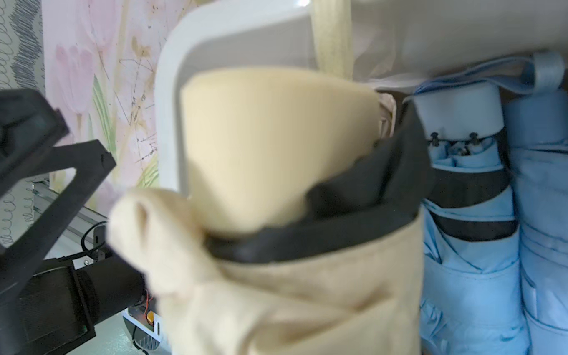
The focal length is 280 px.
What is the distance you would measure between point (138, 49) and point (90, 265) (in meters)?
0.24

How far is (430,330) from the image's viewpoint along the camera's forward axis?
165 millimetres

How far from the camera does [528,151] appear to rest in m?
0.12

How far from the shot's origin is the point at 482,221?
0.408 ft

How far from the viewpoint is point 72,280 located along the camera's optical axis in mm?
322

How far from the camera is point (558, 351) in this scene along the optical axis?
120 mm

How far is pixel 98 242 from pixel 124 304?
11.5 centimetres

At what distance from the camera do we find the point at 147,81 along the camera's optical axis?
0.36 m

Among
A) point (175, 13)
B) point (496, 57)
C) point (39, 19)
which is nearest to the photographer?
point (496, 57)

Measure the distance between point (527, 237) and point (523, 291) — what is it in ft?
0.09

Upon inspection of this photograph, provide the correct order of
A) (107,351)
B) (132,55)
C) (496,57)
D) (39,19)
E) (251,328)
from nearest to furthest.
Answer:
(251,328) → (496,57) → (132,55) → (107,351) → (39,19)

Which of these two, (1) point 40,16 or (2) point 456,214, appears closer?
(2) point 456,214

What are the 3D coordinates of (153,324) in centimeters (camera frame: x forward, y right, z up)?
(39.5, -16.6, -17.7)

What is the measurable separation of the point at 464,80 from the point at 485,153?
3.6cm

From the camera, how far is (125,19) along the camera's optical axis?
1.196 feet

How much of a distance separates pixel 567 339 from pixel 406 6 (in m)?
0.15

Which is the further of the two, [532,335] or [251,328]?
[532,335]

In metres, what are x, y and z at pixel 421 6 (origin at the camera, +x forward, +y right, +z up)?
(0.073, 0.039, 0.045)

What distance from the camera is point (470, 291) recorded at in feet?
0.44

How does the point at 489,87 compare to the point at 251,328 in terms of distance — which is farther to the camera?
the point at 489,87

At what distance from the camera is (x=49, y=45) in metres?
0.47

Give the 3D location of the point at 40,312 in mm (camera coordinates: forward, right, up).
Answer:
(292, -221, -115)

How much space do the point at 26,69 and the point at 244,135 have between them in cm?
64.2
